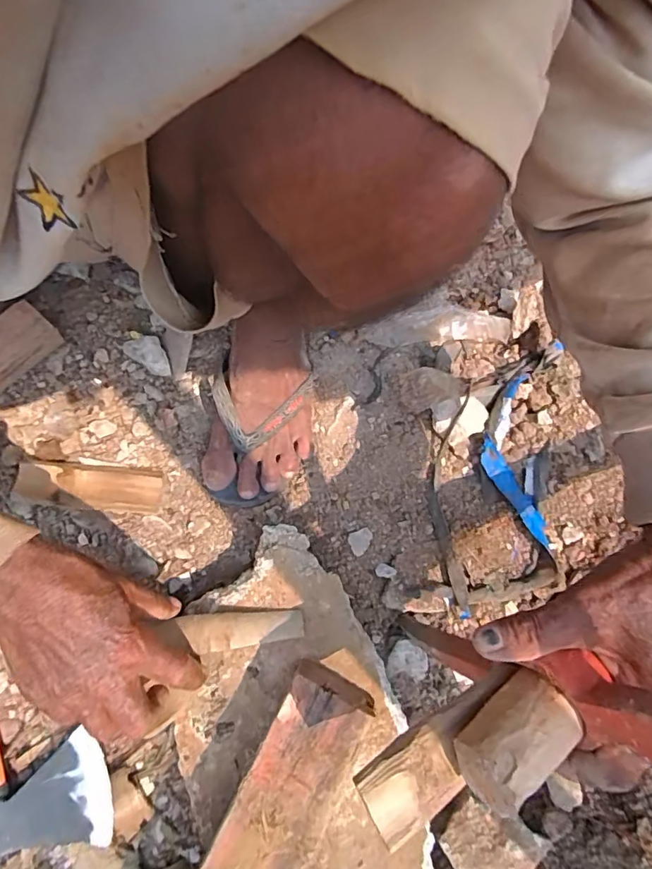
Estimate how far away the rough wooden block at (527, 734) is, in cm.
26.1
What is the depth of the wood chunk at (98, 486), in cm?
48.5
